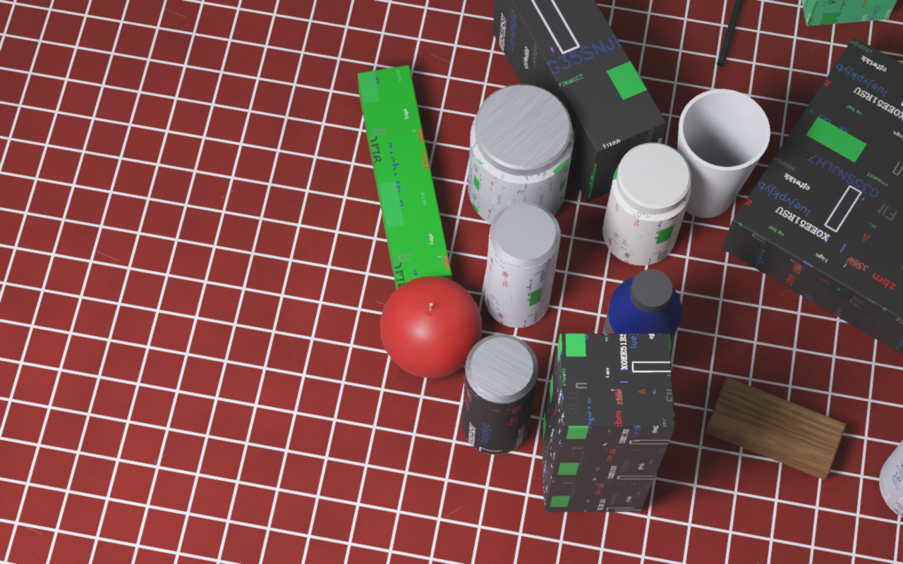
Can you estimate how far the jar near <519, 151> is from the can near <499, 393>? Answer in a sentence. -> In the real scene, the can near <499, 393> and the jar near <519, 151> are separated by 20 centimeters, point to point.
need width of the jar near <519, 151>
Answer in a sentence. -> The jar near <519, 151> is roughly 8 centimeters across.
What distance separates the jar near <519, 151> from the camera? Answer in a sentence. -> Relative to the camera, the jar near <519, 151> sits at a depth of 141 centimeters.
